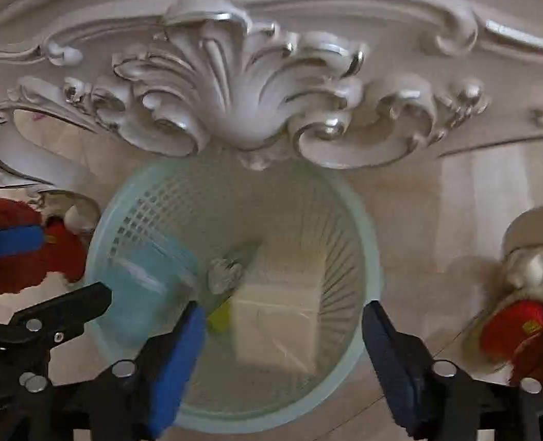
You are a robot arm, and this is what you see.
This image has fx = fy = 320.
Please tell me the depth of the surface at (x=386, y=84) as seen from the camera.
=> It's roughly 12.9 centimetres from the lens.
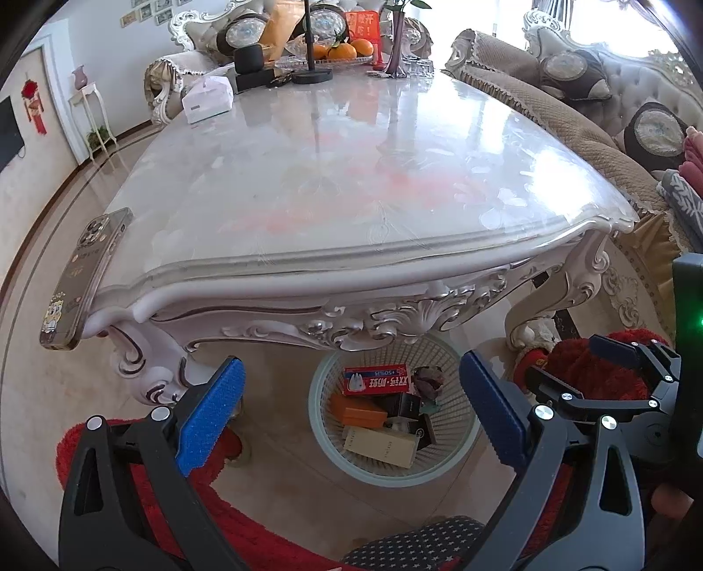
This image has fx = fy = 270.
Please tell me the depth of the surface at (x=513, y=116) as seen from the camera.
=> It's roughly 39.0 centimetres from the lens.
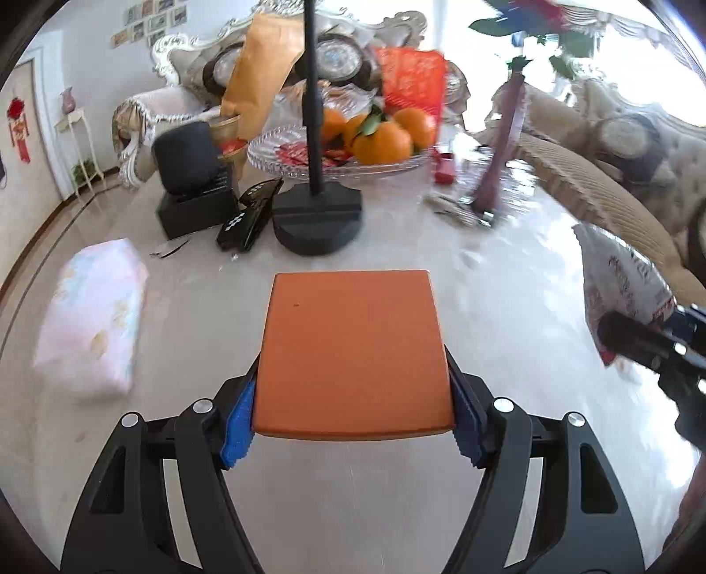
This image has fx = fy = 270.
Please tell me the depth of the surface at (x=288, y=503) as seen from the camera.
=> It's roughly 11.3 centimetres from the lens.
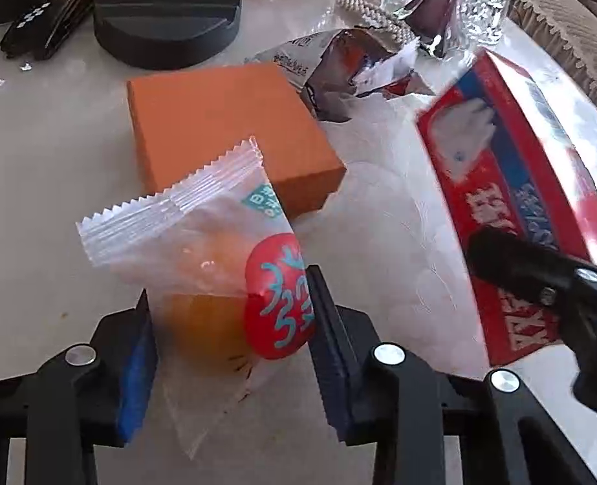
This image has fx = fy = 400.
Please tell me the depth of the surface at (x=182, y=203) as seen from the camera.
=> It's roughly 9.7 centimetres from the lens.
